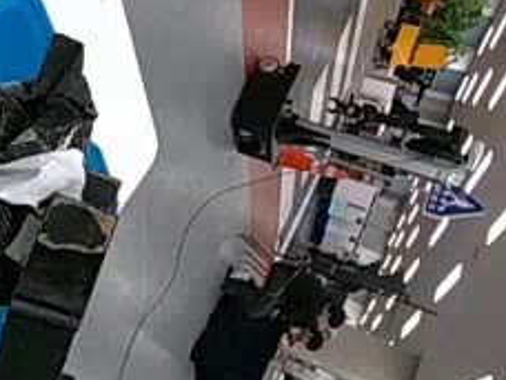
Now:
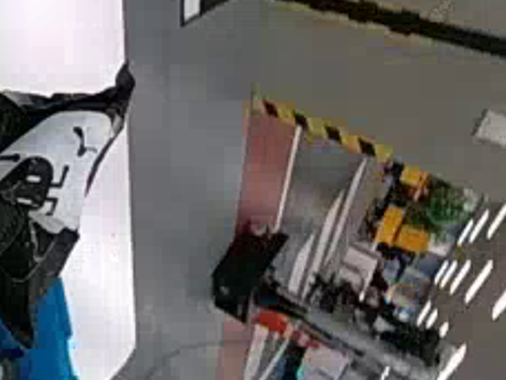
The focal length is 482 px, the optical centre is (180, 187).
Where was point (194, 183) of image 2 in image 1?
[193, 22]
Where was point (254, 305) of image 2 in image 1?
[277, 142]
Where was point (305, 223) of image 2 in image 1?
[315, 55]
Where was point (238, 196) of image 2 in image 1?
[241, 32]
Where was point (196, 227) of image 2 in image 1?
[204, 72]
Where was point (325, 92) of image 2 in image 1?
out of view
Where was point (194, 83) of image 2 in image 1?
out of view
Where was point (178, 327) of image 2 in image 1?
[206, 178]
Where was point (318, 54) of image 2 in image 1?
out of view
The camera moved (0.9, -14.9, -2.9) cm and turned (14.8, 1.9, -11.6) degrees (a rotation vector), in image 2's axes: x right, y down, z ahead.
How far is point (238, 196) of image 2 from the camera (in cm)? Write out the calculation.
Same point in image 1: (241, 32)
Lens distortion: small
Without the rotation = (241, 32) rotated by (-14.8, -1.9, 11.6) degrees = (239, 174)
Shift in y = 174 − 196 = -22 px
Pixels from centre = 174 − 187 = -13 px
Depth = (focal length × move down − pixels from centre × move ahead) / shift = (482 × (-14.9) − (-13) × (-2.9)) / (-22) = (-7181.8 − 37.7) / (-22) = -7219.5 / (-22) = 328.2 cm
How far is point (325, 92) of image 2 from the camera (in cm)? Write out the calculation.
Same point in image 1: out of view, so can't triangulate
Depth by eye ≈ 243.9 cm
